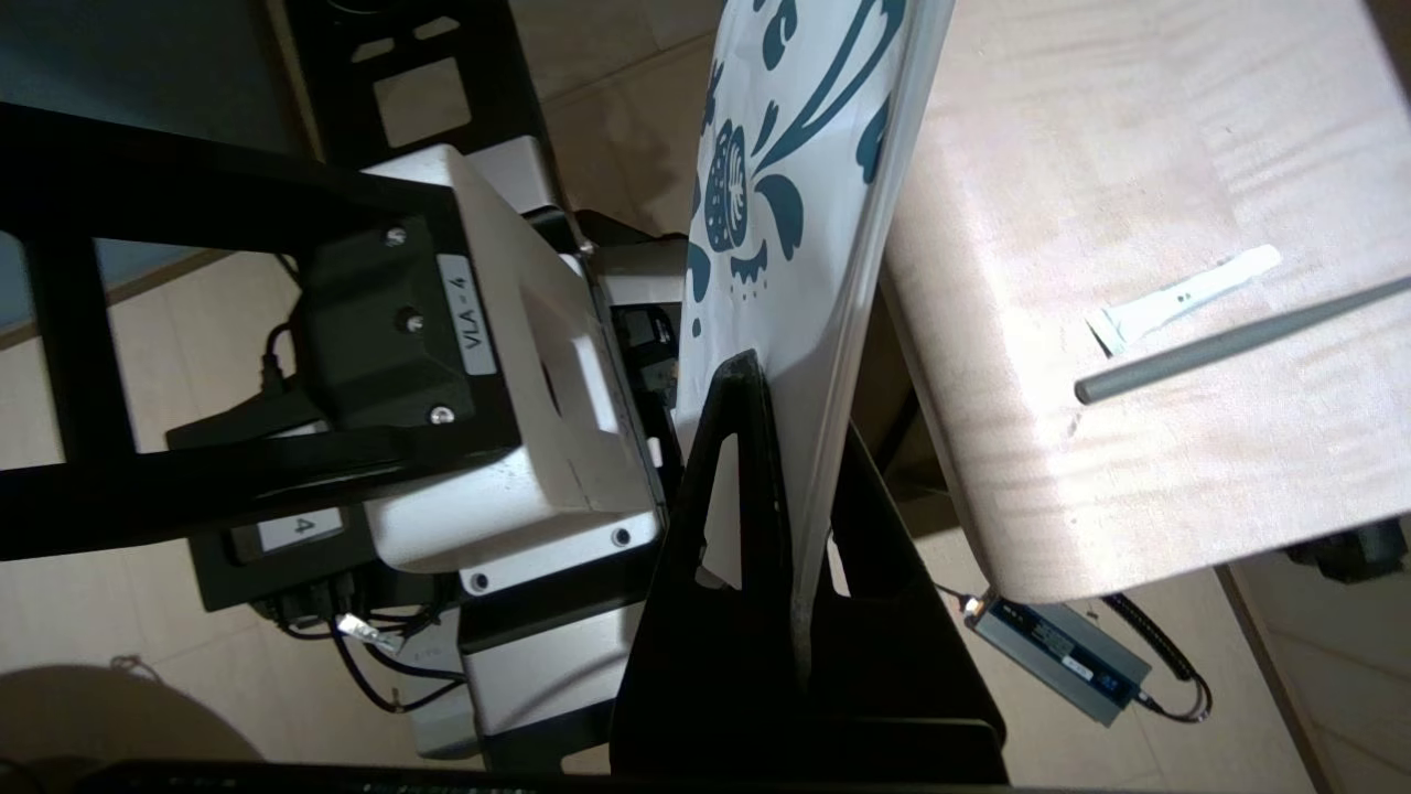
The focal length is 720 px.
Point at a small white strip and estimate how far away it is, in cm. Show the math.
Pixel: (1185, 296)
Edge pixels: (1095, 339), (1275, 249)
Size in pixels = √((1275 − 1095)² + (339 − 249)²) = 201 px
Actual size ≈ 7.6 cm
Depth = focal length × actual size / size in pixels = 720 × 7.6 / 201 = 27.2 cm
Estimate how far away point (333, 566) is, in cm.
43.3
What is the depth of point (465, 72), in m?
0.493
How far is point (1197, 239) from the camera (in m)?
0.293
